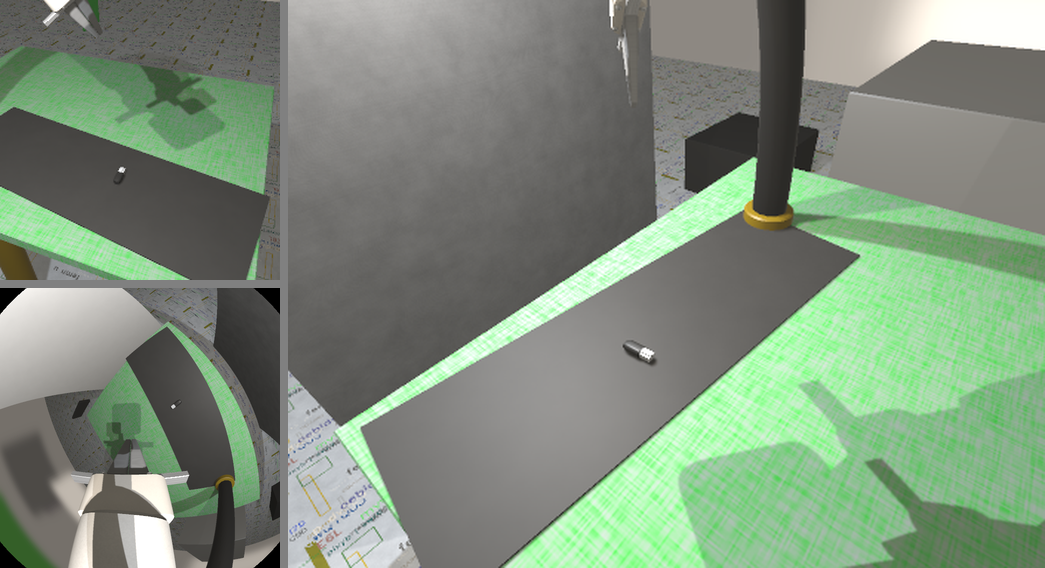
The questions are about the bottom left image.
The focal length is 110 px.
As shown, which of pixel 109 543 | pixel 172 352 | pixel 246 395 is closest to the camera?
pixel 109 543

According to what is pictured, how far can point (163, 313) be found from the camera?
797 millimetres

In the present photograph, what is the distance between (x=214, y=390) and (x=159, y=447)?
1.048 feet

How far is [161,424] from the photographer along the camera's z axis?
43.8 cm

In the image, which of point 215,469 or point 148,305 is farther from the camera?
point 148,305

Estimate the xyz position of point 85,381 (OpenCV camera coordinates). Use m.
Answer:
(-0.394, -0.336, 0.703)

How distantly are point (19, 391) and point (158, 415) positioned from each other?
0.739 meters

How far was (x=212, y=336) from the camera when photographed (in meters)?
0.676

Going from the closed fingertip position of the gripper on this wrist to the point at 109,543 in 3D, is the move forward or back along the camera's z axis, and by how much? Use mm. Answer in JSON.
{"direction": "back", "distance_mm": 119}

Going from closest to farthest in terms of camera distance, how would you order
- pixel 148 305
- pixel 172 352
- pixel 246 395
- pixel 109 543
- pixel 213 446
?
pixel 109 543
pixel 172 352
pixel 213 446
pixel 246 395
pixel 148 305

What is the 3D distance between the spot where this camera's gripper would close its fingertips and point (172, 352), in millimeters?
361

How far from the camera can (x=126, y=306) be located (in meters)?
0.299

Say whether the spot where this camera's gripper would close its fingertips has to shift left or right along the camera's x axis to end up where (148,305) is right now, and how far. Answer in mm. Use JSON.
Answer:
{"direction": "right", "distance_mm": 124}

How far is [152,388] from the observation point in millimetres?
411

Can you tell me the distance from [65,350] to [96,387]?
1.649 ft

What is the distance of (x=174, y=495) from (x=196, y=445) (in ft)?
1.079

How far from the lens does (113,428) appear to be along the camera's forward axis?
59.2 cm

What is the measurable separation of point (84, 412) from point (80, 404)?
1.211ft

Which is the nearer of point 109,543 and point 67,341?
point 109,543

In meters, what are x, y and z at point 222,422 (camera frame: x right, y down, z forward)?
(0.282, -0.020, 0.310)

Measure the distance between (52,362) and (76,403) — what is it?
2038 millimetres

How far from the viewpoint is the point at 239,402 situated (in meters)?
0.754

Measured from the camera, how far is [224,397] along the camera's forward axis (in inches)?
11.29

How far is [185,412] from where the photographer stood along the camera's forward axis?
0.374m

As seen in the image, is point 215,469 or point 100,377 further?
point 100,377

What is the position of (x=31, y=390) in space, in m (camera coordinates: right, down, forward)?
(-0.610, -0.213, 0.395)

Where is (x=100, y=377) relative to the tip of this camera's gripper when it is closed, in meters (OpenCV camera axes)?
(-0.292, -0.408, 0.627)
